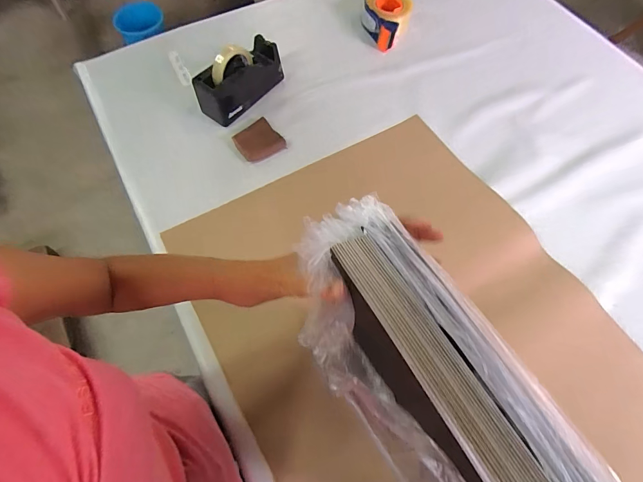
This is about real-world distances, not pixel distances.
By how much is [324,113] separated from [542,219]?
527mm

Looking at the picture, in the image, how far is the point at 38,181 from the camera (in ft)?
6.047

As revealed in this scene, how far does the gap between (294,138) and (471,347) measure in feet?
2.237

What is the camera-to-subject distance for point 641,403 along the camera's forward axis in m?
0.575

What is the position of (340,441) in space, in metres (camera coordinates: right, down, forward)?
(0.030, 0.308, 0.551)

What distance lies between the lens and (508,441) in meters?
0.214

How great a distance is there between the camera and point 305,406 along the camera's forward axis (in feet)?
1.889

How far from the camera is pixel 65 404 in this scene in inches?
9.21

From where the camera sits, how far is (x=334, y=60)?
876 mm

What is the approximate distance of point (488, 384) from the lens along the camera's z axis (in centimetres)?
22.1

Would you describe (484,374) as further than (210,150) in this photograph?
No

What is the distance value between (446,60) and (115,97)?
0.837 metres

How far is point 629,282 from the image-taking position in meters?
0.711

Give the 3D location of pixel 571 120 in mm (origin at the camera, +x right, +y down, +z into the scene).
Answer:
(595, -287, 854)

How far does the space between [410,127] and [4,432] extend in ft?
2.634

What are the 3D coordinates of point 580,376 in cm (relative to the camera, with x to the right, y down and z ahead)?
(42.8, 22.5, 59.5)

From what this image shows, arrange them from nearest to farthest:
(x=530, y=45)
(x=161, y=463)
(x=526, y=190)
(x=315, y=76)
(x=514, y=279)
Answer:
(x=161, y=463)
(x=514, y=279)
(x=526, y=190)
(x=315, y=76)
(x=530, y=45)

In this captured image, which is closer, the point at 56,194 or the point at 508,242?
the point at 508,242

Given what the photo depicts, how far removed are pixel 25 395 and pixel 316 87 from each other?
2.629ft

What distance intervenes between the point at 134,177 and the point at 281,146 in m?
0.310

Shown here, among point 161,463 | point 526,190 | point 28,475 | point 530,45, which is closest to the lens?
point 28,475

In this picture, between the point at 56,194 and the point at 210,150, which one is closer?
the point at 210,150

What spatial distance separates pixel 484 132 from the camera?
2.748 feet
